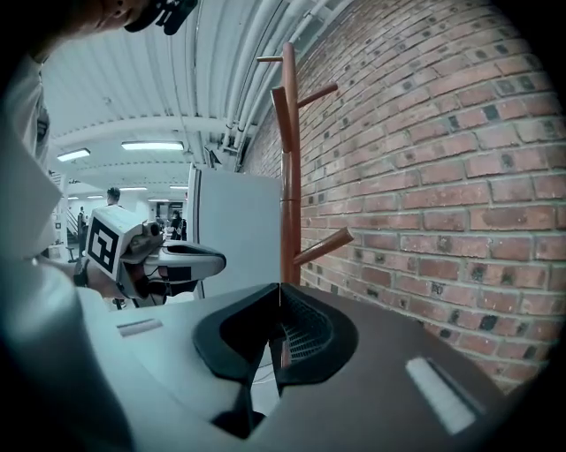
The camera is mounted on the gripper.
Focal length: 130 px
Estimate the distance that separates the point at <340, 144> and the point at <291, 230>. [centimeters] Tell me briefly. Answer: Looks like 49.7 cm.
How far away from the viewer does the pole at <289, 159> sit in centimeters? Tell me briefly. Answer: Approximately 19.1 cm.
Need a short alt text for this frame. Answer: Fisheye gripper view of a wooden coat rack beside a brick wall in a large indoor workspace.
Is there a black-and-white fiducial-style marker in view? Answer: Yes, there's one on a white block-like piece on the left.
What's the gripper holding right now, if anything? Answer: Nothing, it's empty
